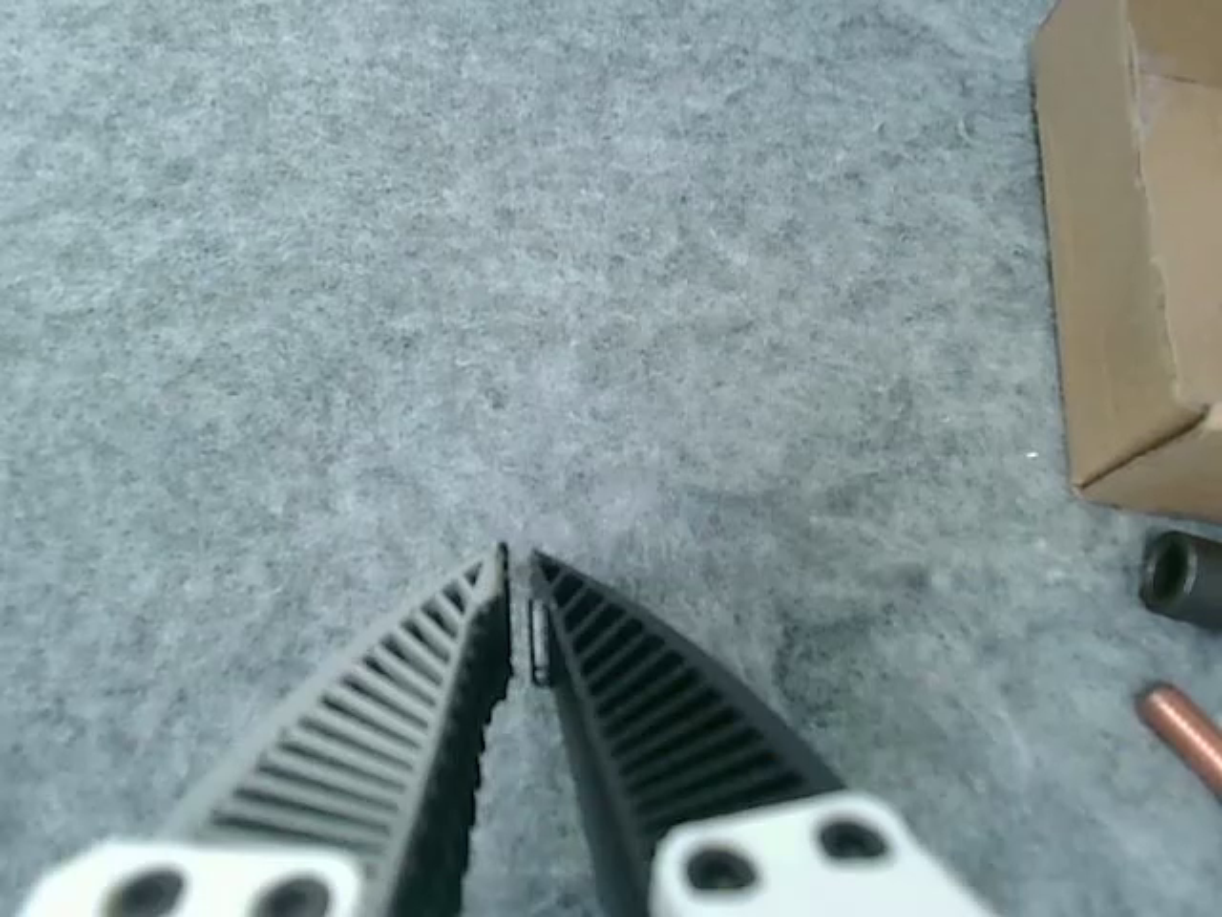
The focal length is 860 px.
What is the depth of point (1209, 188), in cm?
23.7
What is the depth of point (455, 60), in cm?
23.7
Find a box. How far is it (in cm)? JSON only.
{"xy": [1127, 251], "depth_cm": 18.4}
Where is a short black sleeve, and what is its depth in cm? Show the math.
Position in the image: (1184, 575)
Edges: (1180, 532), (1180, 619)
Span in the image = 619 - 532 = 87 px
Physical span ~ 1.8 cm
Distance = focal length * physical span / span in the image = 860 * 1.8 / 87 = 17.8 cm
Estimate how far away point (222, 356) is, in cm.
18.7
